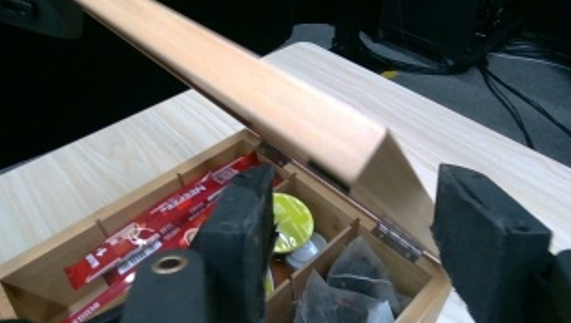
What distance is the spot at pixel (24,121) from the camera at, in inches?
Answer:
roughly 32.5 inches
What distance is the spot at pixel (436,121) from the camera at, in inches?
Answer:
roughly 19.7 inches
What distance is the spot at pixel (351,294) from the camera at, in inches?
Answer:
roughly 10.2 inches
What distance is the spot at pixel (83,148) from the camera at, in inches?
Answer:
roughly 19.2 inches
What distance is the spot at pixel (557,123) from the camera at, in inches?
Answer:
roughly 58.3 inches
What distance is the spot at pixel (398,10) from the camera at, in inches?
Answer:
roughly 68.2 inches
